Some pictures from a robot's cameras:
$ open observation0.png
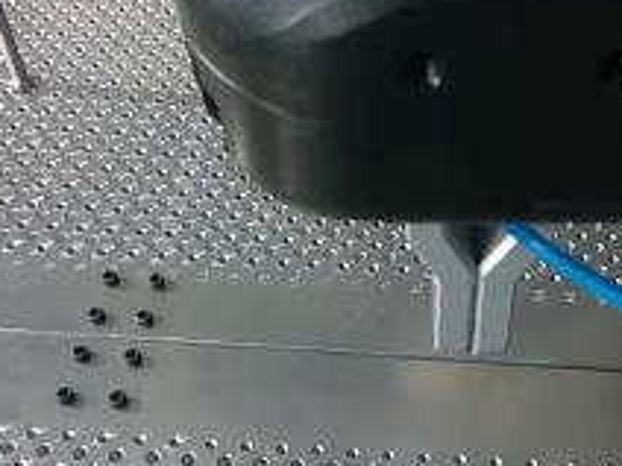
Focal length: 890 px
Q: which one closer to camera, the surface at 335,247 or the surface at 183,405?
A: the surface at 183,405
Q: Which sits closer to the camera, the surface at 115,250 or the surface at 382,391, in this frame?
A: the surface at 382,391
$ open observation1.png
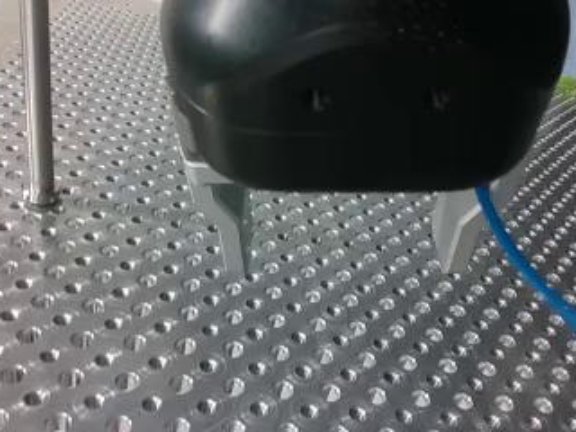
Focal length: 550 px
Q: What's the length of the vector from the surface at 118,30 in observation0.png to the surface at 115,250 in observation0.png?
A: 25.6 centimeters
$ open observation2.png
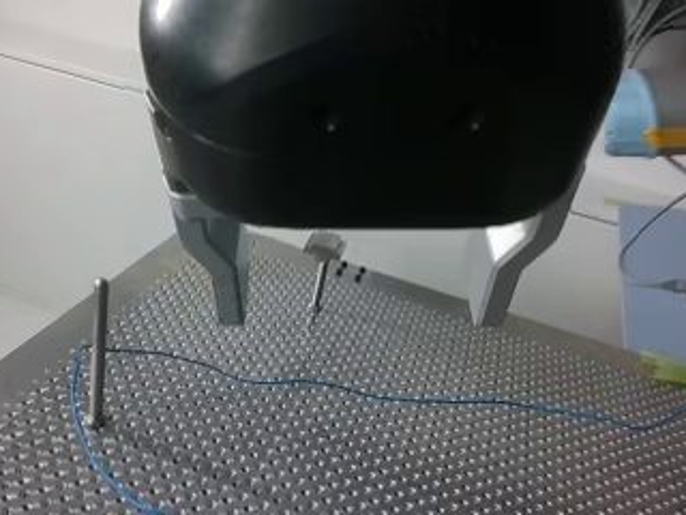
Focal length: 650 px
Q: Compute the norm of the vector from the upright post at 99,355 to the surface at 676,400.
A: 71.3 centimeters
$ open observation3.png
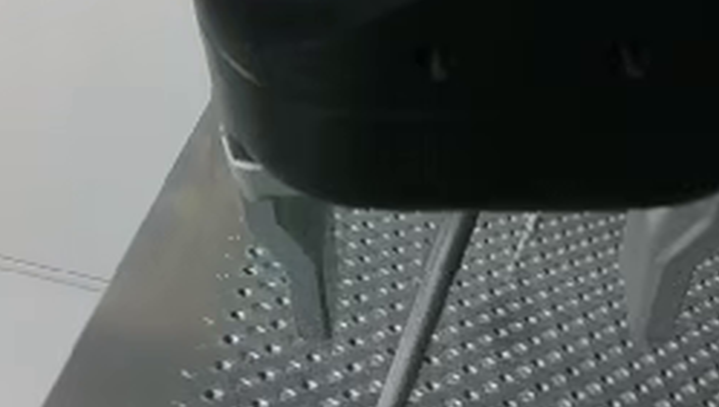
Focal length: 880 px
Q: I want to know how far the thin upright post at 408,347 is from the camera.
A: 32.0 centimeters
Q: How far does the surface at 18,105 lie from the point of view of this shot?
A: 132.5 centimeters
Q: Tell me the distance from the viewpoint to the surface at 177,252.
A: 46.8 centimeters
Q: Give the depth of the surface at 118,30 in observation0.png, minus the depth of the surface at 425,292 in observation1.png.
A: 49.3 centimeters
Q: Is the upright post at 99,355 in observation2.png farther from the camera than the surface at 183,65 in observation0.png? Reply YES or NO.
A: NO
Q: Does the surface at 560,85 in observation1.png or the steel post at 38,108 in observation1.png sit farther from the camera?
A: the surface at 560,85 in observation1.png
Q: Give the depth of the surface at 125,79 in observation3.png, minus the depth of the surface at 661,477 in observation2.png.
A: 57.7 centimeters
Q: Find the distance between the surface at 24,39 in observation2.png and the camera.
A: 163.6 centimeters
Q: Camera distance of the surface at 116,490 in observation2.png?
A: 53.9 centimeters
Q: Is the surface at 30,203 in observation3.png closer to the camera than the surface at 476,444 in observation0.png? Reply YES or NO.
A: NO
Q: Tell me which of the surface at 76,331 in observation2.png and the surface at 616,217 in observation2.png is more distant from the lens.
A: the surface at 616,217 in observation2.png
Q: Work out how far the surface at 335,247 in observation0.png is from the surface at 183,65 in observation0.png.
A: 23.9 centimeters
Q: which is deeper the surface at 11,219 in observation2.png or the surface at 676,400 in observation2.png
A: the surface at 11,219 in observation2.png
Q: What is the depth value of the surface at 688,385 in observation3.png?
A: 48.1 centimeters
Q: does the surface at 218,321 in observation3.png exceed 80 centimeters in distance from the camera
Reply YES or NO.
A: NO
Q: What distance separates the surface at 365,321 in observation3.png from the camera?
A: 45.7 centimeters
